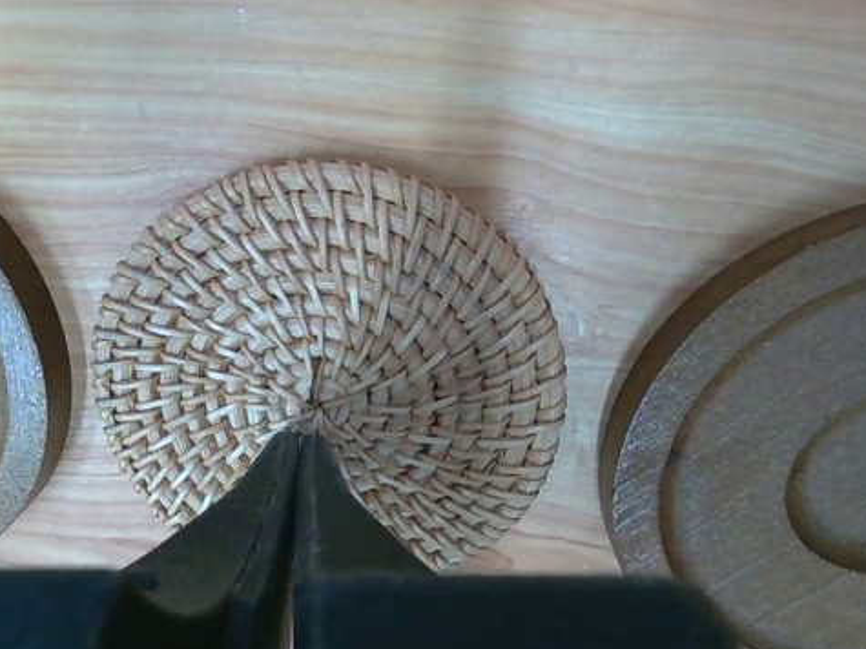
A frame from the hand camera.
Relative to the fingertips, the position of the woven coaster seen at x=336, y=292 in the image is higher.
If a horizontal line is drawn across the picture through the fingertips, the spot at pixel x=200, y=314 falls above it.
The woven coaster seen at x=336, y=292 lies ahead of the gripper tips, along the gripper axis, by 0.018 m.
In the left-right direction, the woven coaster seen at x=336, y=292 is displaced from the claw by 0.008 m right.
